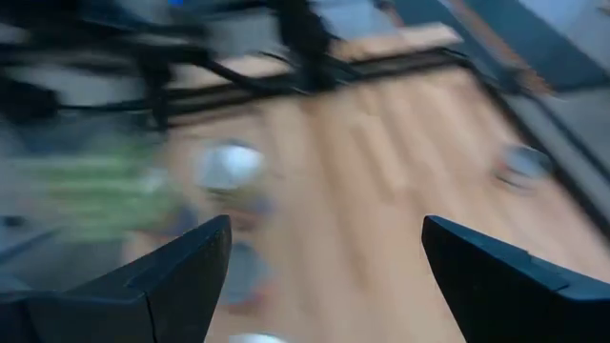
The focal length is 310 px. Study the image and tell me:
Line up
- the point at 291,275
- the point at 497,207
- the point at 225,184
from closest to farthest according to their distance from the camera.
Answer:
1. the point at 225,184
2. the point at 291,275
3. the point at 497,207

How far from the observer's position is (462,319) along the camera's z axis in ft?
0.28

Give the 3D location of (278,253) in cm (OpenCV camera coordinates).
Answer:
(-3.9, 13.3, 51.3)

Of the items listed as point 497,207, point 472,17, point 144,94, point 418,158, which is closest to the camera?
point 144,94

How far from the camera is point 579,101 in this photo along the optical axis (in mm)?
1816

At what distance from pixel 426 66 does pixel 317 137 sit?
34.4cm

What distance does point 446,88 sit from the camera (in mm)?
722

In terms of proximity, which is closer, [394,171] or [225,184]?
[225,184]

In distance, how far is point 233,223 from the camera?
0.38 m

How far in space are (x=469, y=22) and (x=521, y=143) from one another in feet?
7.28

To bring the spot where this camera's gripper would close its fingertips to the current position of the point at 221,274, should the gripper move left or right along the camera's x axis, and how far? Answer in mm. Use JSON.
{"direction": "left", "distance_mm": 36}

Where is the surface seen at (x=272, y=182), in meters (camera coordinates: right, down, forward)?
(-0.059, 0.017, 0.598)

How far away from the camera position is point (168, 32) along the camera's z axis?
0.19 meters

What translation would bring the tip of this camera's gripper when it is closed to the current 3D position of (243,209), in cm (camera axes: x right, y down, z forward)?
(-7.6, 2.1, 23.6)

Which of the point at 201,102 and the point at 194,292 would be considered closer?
the point at 194,292

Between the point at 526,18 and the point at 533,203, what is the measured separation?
254.7 cm

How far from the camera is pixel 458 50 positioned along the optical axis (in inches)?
30.23

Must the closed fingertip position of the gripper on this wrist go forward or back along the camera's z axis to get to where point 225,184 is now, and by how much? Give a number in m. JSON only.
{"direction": "forward", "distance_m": 0.196}

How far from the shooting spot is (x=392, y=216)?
1.772 ft

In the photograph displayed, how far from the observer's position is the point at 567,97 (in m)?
1.84

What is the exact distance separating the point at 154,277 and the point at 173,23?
173mm

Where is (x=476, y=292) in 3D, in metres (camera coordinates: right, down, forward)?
(0.045, 0.031, 0.079)

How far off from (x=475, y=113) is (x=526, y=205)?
0.748 feet

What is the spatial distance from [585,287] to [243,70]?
830 millimetres

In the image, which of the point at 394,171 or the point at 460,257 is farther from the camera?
the point at 394,171

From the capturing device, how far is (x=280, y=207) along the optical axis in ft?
1.85

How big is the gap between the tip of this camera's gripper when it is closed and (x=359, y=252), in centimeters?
42.1
